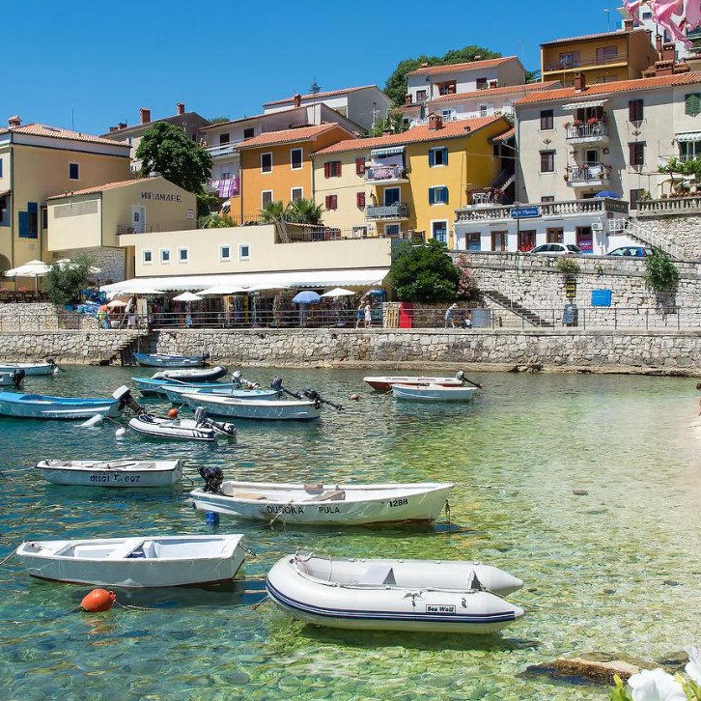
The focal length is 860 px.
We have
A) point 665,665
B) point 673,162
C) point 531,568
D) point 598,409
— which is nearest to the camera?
point 665,665

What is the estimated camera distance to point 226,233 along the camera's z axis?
173 feet

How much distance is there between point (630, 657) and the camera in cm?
912

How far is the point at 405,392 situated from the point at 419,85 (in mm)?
49944

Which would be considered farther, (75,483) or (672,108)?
(672,108)

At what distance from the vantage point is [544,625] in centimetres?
1020

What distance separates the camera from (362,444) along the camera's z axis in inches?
891

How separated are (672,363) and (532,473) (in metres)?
20.5

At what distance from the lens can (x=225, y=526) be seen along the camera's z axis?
15.1 m

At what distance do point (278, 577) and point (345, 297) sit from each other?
37034mm

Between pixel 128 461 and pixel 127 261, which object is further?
pixel 127 261

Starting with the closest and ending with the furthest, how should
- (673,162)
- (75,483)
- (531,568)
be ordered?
(531,568) < (75,483) < (673,162)

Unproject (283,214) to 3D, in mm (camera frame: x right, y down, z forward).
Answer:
(-4587, -9290, 58089)

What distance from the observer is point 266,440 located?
23756 mm

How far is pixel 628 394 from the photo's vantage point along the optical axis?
3078cm

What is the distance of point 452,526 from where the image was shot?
47.3 ft

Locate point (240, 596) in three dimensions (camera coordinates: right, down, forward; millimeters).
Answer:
(-1443, 3222, 11565)

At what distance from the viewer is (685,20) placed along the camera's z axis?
2.30 m

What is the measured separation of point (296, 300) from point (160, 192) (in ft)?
65.3

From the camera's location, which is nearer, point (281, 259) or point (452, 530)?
point (452, 530)

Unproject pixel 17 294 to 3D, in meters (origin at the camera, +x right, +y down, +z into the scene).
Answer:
(-21.79, -3.73, 56.10)

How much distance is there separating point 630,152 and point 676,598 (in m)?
45.2

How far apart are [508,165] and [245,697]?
170 feet
